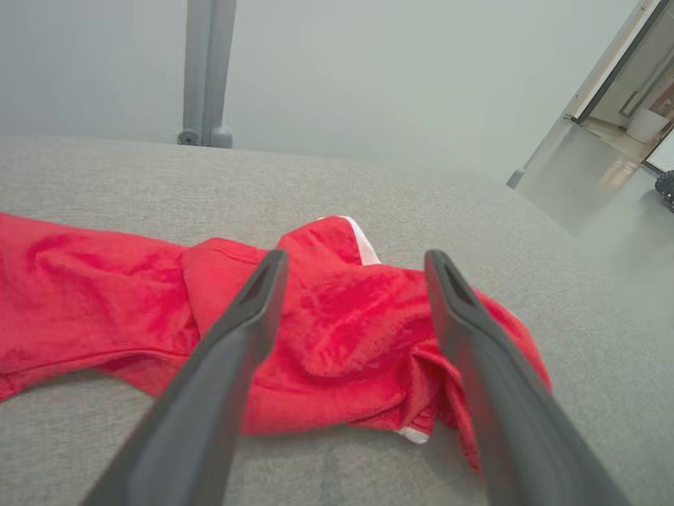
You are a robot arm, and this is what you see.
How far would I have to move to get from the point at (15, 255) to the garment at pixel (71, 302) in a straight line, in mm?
Approximately 41 mm

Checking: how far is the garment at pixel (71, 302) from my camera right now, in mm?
Approximately 174 mm

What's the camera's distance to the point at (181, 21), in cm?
Approximately 46.0 cm

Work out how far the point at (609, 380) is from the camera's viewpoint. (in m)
Approximately 0.296 m

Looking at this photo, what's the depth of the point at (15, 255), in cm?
Approximately 17.6 cm

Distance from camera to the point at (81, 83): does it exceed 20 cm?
Yep

